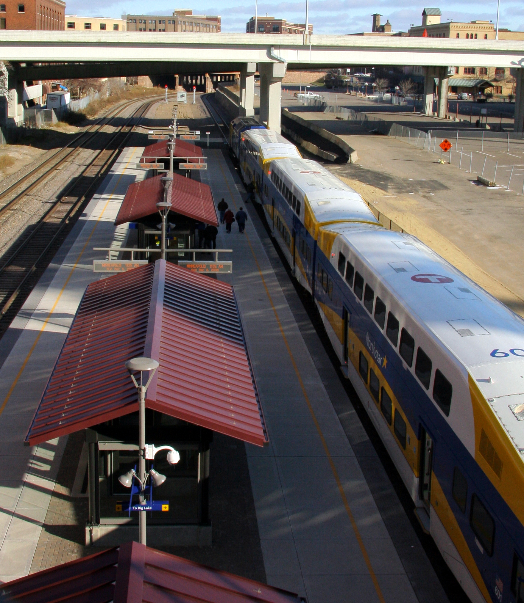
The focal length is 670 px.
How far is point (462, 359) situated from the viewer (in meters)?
8.91

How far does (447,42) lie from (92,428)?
5295cm

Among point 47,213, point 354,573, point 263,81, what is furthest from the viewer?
point 263,81

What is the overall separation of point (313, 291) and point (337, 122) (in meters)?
61.2

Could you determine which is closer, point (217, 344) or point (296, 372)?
point (217, 344)

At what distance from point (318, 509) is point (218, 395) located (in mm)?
2911

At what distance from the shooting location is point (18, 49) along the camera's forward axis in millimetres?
46250

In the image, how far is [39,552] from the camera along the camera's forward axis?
9.78 metres

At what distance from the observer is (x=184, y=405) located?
894 centimetres

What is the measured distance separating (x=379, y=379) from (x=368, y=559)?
356cm

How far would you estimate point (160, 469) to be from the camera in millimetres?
9922

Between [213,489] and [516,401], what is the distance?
5.74 m

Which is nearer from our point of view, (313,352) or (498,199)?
(313,352)

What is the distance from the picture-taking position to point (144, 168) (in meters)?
25.1

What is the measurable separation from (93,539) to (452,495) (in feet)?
17.2

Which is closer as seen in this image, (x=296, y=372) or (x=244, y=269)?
(x=296, y=372)

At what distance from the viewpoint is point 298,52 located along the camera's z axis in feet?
168

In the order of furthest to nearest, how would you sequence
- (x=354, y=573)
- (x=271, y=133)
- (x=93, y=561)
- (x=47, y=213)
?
(x=271, y=133) → (x=47, y=213) → (x=354, y=573) → (x=93, y=561)

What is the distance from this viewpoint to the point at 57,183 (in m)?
38.2

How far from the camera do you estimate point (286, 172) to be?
2472 cm

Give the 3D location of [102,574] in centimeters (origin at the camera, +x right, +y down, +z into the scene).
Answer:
(-135, 232, 565)

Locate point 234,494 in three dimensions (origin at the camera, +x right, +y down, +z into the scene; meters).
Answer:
(-0.47, 3.32, 11.46)

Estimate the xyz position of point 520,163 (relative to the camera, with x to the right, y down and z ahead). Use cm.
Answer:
(1905, -1018, 4912)
